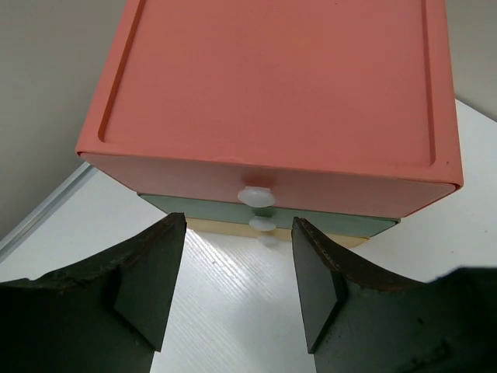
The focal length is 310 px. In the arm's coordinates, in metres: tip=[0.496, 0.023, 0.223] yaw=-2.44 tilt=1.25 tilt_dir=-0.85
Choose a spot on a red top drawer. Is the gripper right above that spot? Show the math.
Red top drawer: pixel (318, 101)
Spot straight below the gripper: (254, 270)
Error right in the picture ≈ 0.042 m
Error up in the picture ≈ 0.059 m
Picture right, in the arm's axes = (cos(yaw), sin(yaw)) = (cos(-2.44), sin(-2.44)) = (-0.764, -0.645)
Picture up, in the arm's axes = (-sin(yaw), cos(yaw)) = (0.645, -0.764)
Move = error right × picture right + error up × picture up = 0.042 × (-0.764, -0.645) + 0.059 × (0.645, -0.764) = (0.006, -0.072) m
New position = tip + move = (0.496, 0.023) + (0.006, -0.072) = (0.502, -0.049) m
Distance to move = √(0.006² + (-0.072)²) = 0.072 m
Lined up (within 0.02 m)? 0.072 ≥ 0.02, so no
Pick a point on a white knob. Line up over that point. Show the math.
White knob: pixel (252, 196)
Spot straight below the gripper: (254, 270)
Error right in the picture ≈ 0.008 m
Error up in the picture ≈ 0.020 m
Picture right, in the arm's axes = (cos(yaw), sin(yaw)) = (cos(-2.44), sin(-2.44)) = (-0.764, -0.645)
Picture up, in the arm's axes = (-sin(yaw), cos(yaw)) = (0.645, -0.764)
Move = error right × picture right + error up × picture up = 0.008 × (-0.764, -0.645) + 0.020 × (0.645, -0.764) = (0.007, -0.020) m
New position = tip + move = (0.496, 0.023) + (0.007, -0.020) = (0.503, 0.003) m
Distance to move = √(0.007² + (-0.020)²) = 0.021 m
Already lined up (within 0.02 m)? 0.021 ≥ 0.02, so no
